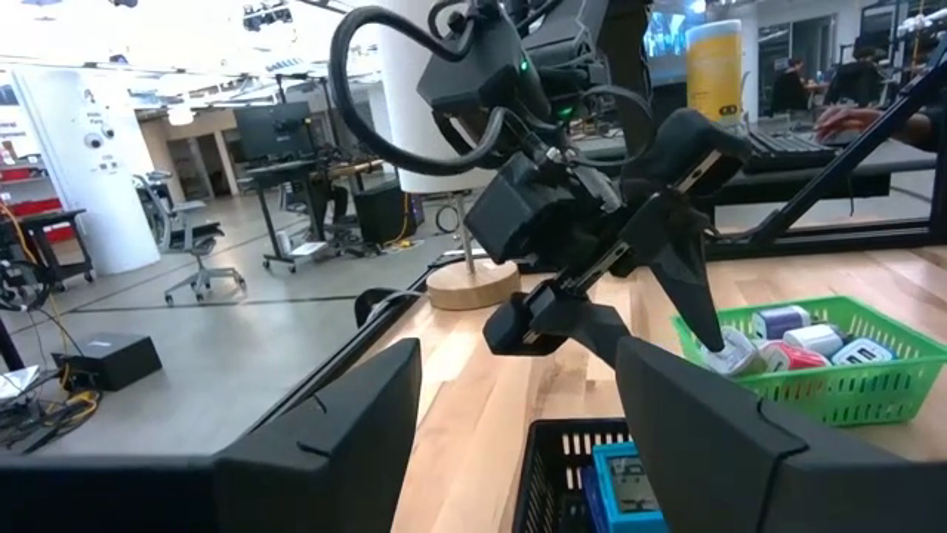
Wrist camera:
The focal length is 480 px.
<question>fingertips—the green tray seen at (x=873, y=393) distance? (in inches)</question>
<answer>13.3 inches.</answer>
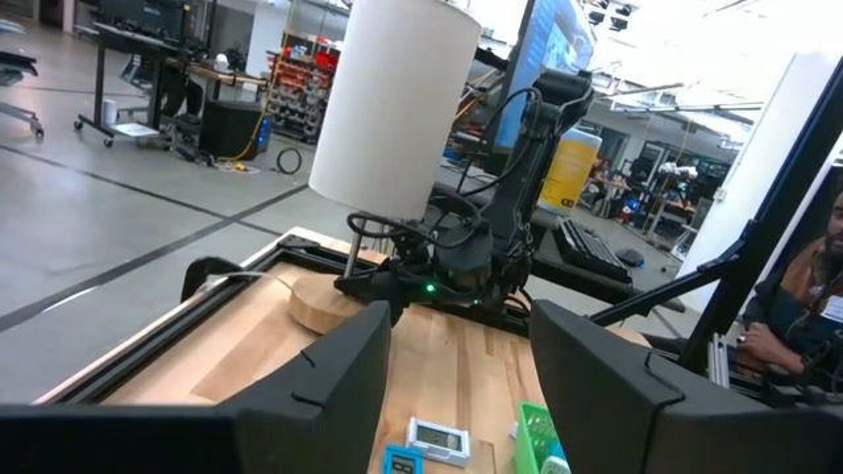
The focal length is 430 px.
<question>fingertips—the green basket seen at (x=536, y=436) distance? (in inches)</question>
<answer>14.7 inches.</answer>
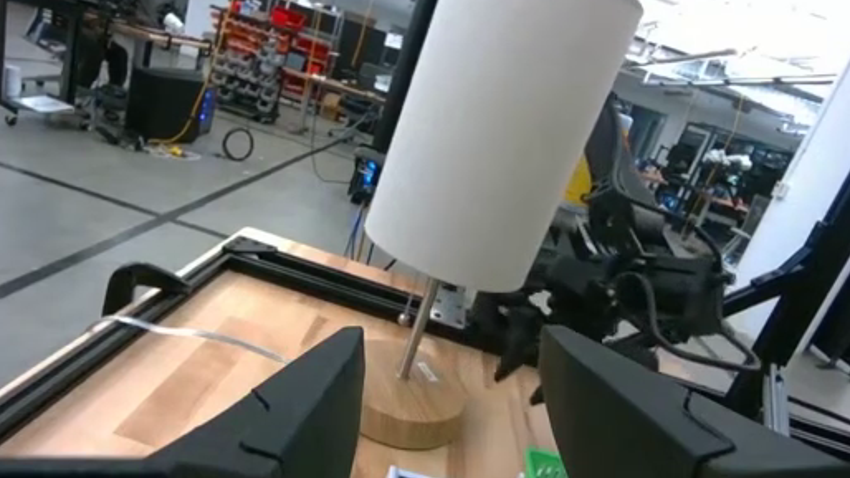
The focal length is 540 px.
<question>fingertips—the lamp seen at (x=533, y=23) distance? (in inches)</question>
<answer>10.5 inches.</answer>
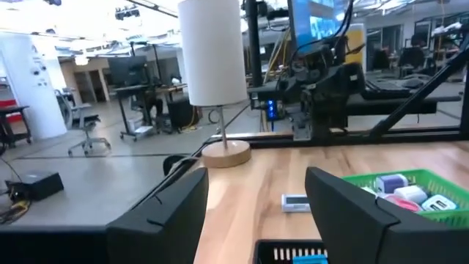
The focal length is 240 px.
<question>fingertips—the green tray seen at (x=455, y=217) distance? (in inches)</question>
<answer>12.4 inches.</answer>
